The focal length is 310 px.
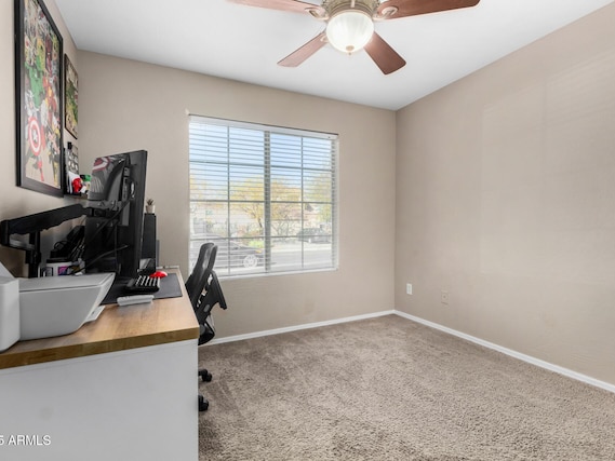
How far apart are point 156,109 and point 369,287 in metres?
2.86

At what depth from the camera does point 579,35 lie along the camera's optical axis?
82.3 inches

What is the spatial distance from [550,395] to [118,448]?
2413 millimetres

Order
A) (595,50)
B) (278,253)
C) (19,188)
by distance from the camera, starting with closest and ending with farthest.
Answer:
(19,188)
(595,50)
(278,253)

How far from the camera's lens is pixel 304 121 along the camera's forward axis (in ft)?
10.9

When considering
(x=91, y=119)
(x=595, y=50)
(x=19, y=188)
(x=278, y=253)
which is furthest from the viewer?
(x=278, y=253)

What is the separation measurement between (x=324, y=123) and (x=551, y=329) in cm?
280

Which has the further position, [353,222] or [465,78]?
[353,222]

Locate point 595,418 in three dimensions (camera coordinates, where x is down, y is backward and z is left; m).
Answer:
(1.09, -1.72, -1.67)

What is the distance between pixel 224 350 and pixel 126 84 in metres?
2.41

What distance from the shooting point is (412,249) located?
141 inches

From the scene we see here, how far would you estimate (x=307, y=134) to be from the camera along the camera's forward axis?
11.0 feet

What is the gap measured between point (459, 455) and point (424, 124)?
3.03 m

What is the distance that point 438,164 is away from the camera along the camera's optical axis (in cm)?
323

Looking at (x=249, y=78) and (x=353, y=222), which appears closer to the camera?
(x=249, y=78)

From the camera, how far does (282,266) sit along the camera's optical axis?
328cm

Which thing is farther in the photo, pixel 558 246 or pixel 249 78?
pixel 249 78

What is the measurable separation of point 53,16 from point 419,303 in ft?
12.7

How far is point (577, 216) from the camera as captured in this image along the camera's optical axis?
2.11 m

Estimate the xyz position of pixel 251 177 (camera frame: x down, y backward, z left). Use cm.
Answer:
(-53, -311, 55)

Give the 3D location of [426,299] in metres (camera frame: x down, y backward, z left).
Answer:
(0.77, -3.38, -1.33)

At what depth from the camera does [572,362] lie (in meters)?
2.15

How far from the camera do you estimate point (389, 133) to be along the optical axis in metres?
3.79
